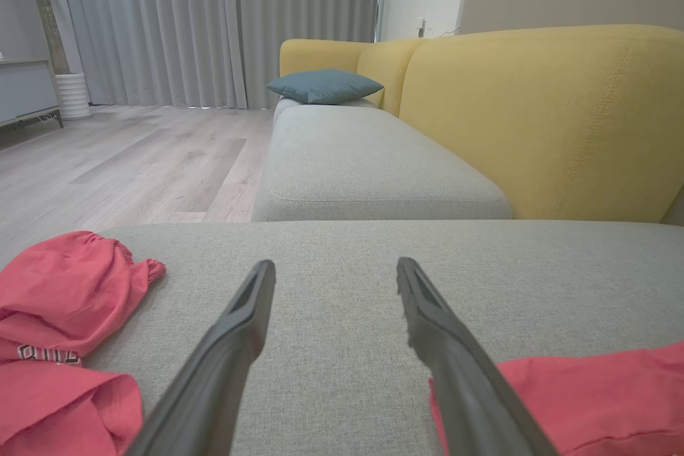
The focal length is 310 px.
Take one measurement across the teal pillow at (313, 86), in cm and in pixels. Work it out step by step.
Actual size ≈ 65.6 cm
Edges: (266, 86), (382, 86)
Apparent size = 382 − 266 = 116 px
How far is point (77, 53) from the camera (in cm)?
298.5
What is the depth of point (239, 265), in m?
0.338
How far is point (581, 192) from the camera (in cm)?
59.9
